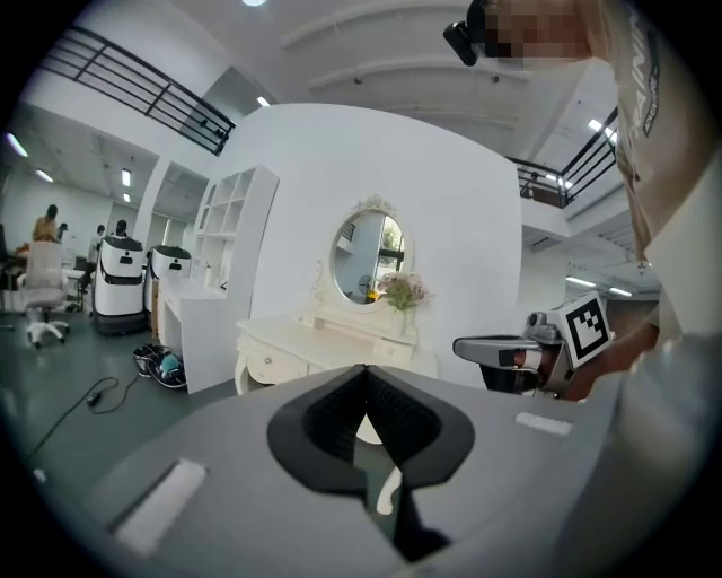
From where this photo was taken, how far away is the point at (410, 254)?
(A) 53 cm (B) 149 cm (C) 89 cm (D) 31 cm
(C)

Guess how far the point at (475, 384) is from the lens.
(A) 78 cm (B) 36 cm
(A)

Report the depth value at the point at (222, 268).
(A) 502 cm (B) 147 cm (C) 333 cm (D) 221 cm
(B)

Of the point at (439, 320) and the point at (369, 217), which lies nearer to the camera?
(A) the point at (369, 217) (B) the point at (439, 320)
(B)

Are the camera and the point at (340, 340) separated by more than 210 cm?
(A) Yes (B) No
(B)

